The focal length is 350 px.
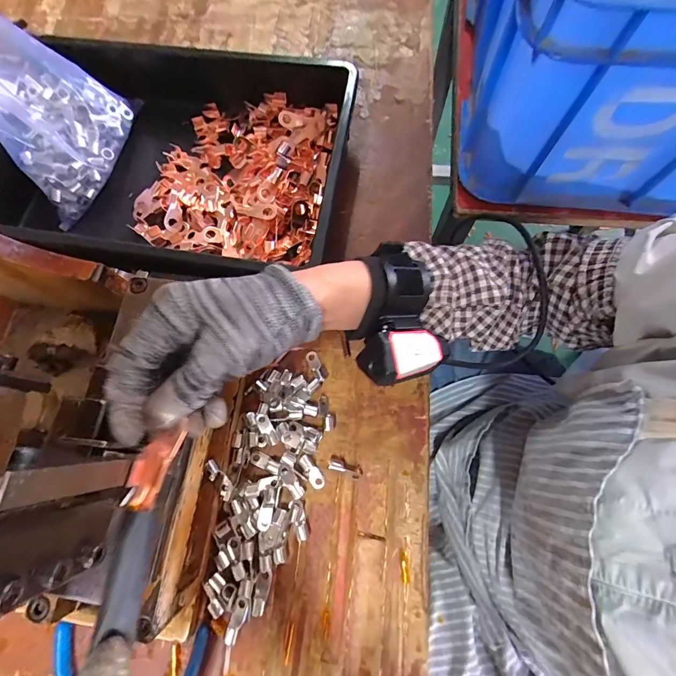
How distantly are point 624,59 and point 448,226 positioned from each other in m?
0.252

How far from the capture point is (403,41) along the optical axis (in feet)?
1.498

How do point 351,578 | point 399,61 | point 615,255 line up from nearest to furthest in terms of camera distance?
point 615,255
point 351,578
point 399,61

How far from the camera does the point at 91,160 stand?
37.3 cm

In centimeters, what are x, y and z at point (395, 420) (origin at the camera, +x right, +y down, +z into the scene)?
(5.4, 7.8, 32.9)

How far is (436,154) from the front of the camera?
4.126ft

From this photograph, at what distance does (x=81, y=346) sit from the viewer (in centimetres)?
34.7

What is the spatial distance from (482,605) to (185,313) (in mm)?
427

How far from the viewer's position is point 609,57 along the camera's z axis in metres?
0.239

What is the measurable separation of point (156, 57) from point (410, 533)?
0.534 meters

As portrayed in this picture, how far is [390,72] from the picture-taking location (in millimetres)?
442

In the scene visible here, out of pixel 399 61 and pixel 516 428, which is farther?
pixel 399 61

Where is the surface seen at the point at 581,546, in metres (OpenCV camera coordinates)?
(0.130, 0.111, 0.187)

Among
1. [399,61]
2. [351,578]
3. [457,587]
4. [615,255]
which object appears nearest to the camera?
[615,255]

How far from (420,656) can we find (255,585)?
0.466 ft

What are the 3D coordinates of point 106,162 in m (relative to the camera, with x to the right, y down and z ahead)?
(-0.251, -0.190, 0.380)

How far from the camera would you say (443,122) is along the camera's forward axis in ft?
3.616

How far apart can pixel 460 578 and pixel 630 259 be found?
36.5cm

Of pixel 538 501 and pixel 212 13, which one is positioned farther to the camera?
pixel 212 13

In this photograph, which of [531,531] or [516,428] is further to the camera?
[516,428]

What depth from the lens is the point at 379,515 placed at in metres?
0.308

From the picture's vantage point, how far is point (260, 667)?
0.283 meters

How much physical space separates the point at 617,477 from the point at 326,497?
0.702ft
